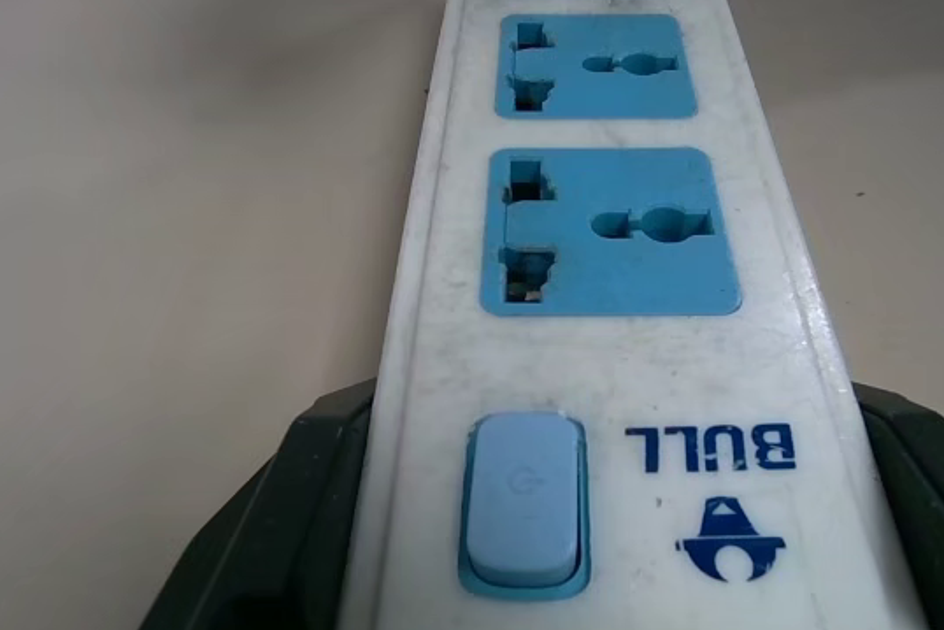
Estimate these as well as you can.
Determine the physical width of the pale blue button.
1.1 cm
